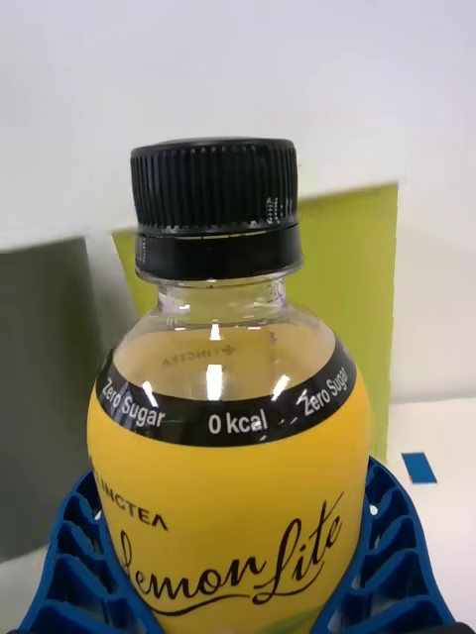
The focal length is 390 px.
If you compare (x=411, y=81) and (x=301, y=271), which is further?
(x=411, y=81)

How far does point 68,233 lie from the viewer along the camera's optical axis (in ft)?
1.310

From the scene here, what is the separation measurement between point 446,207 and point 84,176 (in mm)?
350

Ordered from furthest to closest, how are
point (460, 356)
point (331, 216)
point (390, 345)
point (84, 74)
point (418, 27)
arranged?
1. point (460, 356)
2. point (84, 74)
3. point (418, 27)
4. point (390, 345)
5. point (331, 216)

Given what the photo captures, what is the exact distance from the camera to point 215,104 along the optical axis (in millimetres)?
355

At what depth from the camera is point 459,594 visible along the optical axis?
223mm

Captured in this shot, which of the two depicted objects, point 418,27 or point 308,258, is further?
point 418,27

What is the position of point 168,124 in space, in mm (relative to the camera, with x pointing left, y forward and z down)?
(65, 363, -182)

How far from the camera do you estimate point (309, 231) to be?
19.4cm

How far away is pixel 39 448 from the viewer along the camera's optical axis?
280mm

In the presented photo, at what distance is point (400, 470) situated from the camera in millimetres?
327

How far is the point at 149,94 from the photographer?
35.8cm

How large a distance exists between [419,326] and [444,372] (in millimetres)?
60

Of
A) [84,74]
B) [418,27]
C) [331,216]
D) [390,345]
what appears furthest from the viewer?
[84,74]

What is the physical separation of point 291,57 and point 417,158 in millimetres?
144

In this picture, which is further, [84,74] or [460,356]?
[460,356]

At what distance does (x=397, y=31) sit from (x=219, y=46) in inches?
5.94

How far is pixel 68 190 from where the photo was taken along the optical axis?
1.272 ft

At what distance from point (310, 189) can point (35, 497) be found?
0.348 metres

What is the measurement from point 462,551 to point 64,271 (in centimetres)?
32.9

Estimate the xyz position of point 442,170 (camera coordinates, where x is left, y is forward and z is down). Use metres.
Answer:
(-0.188, 0.352, -0.135)

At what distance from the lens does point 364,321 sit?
23.0 centimetres

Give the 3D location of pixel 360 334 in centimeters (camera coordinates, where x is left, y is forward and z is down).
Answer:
(-7.3, 23.0, 1.0)
